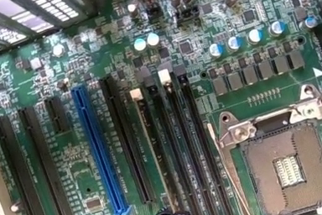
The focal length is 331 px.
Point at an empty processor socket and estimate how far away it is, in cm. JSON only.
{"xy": [290, 170], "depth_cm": 21.9}
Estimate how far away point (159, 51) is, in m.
0.223
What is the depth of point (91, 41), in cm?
22.8
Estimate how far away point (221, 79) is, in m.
0.214
